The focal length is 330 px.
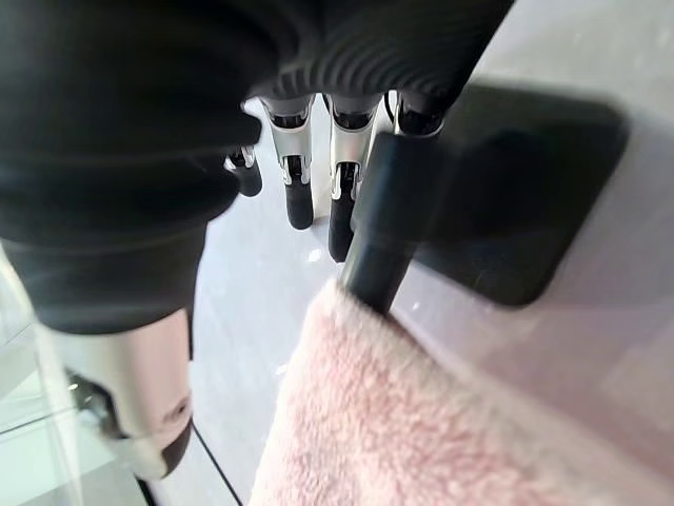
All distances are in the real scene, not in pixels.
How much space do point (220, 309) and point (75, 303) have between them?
33.1cm

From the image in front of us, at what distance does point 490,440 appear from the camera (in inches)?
3.38

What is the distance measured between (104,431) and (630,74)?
8.30 inches

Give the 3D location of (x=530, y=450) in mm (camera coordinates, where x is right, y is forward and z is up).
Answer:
(53, 84, -46)

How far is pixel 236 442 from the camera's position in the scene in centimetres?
39.6

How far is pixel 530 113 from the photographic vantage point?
5.86 inches

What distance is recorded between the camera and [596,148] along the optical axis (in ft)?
0.440

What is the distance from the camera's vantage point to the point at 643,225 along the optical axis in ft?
0.427

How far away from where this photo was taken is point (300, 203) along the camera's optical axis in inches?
7.40

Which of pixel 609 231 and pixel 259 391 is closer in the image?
pixel 609 231

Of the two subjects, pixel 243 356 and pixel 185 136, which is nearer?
pixel 185 136

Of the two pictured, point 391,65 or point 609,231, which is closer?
point 391,65

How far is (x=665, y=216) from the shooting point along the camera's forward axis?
126mm

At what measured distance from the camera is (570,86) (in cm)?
14.0

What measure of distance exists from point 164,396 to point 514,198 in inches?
6.36

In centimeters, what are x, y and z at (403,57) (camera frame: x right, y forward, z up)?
(1.8, 7.1, 4.5)
